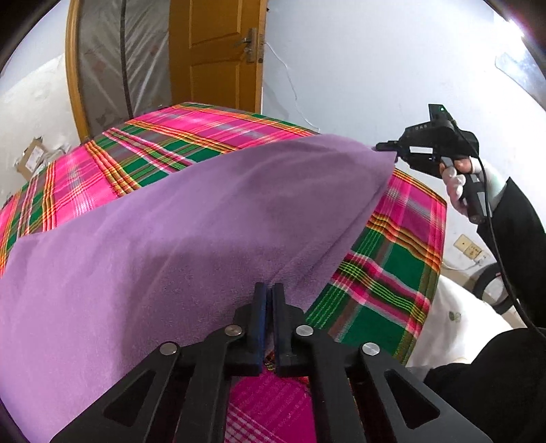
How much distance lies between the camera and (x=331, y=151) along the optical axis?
0.270 metres

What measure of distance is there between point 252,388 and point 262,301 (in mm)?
53

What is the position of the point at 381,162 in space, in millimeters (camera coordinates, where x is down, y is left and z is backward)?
(-108, -166, -273)

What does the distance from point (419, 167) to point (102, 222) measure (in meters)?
0.458

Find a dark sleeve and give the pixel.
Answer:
(512, 217)

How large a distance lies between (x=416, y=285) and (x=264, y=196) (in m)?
0.155

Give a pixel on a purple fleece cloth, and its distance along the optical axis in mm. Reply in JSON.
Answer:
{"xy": [191, 217], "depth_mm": 161}

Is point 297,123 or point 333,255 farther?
point 297,123

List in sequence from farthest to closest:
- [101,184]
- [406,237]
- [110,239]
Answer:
[101,184] → [406,237] → [110,239]

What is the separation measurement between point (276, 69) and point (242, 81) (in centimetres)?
18.8

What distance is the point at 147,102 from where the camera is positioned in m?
1.222

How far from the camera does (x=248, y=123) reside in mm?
373

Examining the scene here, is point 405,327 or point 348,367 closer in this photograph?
point 348,367

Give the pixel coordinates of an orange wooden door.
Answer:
(218, 50)

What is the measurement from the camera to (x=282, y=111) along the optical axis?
1041 mm

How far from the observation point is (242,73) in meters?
0.800

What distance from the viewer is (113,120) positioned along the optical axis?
107.1 centimetres

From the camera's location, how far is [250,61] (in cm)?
72.5

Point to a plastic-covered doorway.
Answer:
[126, 57]

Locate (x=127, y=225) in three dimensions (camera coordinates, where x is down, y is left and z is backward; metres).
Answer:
(-0.007, 0.123, -0.149)

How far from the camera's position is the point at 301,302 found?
130 millimetres
